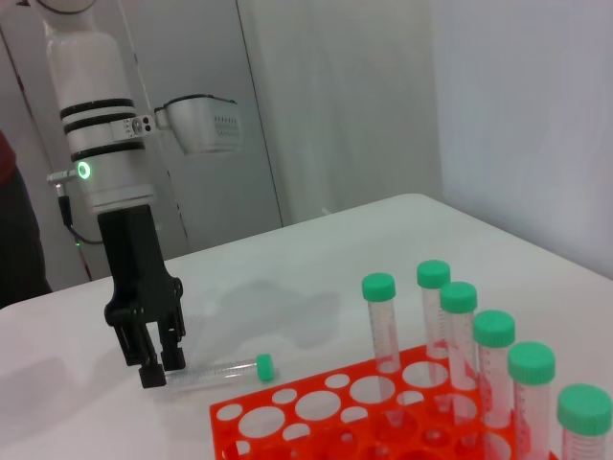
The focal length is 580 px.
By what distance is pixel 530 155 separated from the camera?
0.681m

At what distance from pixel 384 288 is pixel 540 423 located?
0.403 ft

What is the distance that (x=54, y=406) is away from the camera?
527 mm

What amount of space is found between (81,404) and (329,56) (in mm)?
924

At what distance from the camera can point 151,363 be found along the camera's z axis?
490 millimetres

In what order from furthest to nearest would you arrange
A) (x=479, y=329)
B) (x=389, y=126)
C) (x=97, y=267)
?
(x=97, y=267) > (x=389, y=126) > (x=479, y=329)

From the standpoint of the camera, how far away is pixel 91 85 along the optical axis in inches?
17.58

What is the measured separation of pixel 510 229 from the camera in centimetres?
75.5

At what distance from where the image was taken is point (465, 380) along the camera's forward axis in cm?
39.1

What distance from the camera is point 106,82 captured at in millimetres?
452

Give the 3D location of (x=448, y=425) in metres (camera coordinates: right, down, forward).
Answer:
(0.091, 0.131, 0.394)

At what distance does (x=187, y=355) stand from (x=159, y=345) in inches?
1.51

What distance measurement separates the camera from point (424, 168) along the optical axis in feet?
3.363

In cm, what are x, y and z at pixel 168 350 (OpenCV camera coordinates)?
(-13.0, 10.6, 52.3)

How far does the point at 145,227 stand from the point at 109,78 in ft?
0.391

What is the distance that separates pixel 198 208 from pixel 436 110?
3.814ft

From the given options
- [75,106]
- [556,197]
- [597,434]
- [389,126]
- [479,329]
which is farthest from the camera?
[389,126]

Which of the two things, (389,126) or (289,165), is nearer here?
(389,126)

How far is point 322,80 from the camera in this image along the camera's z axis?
1.311m

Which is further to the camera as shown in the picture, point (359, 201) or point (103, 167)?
point (359, 201)

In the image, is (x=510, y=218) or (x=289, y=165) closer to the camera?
(x=510, y=218)

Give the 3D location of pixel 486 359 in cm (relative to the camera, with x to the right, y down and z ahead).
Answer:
(10.1, 7.5, 34.1)

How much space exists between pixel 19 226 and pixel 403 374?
1.107 m
